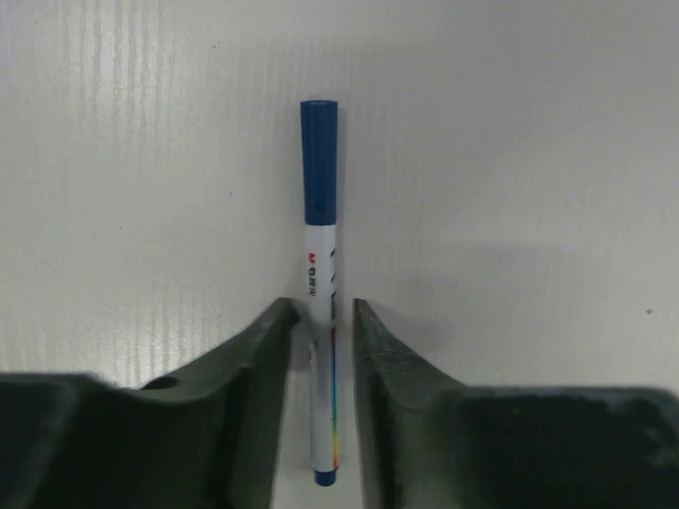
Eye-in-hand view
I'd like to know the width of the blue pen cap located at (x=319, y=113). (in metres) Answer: Roughly 0.010m
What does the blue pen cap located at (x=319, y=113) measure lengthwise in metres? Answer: Roughly 0.040m
